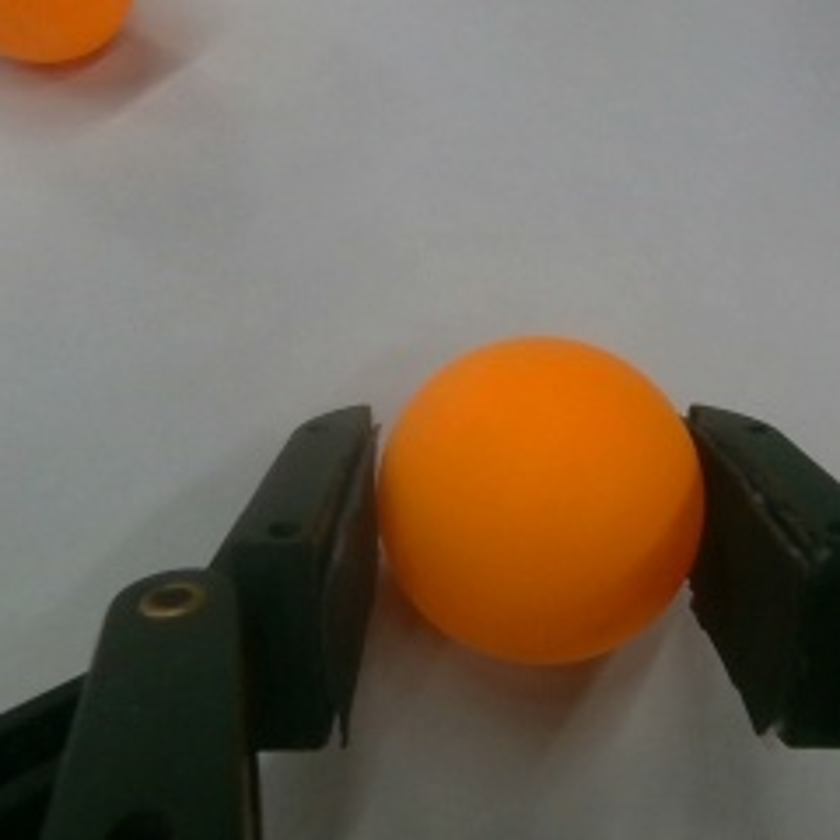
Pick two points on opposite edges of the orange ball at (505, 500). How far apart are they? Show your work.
Physical size ≈ 3.5 cm
Edge pixels: (379, 500), (701, 500)
Apparent size = 701 - 379 = 322 px
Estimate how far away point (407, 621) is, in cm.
10.7
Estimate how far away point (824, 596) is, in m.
0.07
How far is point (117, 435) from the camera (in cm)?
11.6
